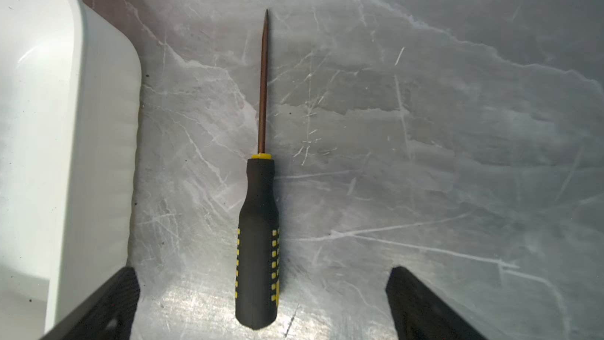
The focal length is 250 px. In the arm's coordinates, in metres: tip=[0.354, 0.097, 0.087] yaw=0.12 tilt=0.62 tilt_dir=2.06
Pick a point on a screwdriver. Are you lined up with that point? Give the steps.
Screwdriver: at (258, 222)
Spot straight below the gripper: (293, 231)
Gap right in the image: about -0.018 m
Gap up in the image: about 0.009 m
Image right, in the arm's axes = (cos(yaw), sin(yaw)) = (cos(0.12), sin(0.12)) = (0.993, 0.120)
Image up, in the arm's axes = (-sin(yaw), cos(yaw)) = (-0.120, 0.993)
Move = gap right * image right + gap up * image up = -0.018 * (0.993, 0.120) + 0.009 * (-0.120, 0.993) = (-0.019, 0.007) m
New position = tip + move = (0.354, 0.097) + (-0.019, 0.007) = (0.335, 0.104) m
Distance to move = sqrt((-0.019)^2 + 0.007^2) = 0.02025 m
Lined up (within 0.02 m)? 0.02025 >= 0.02, so no
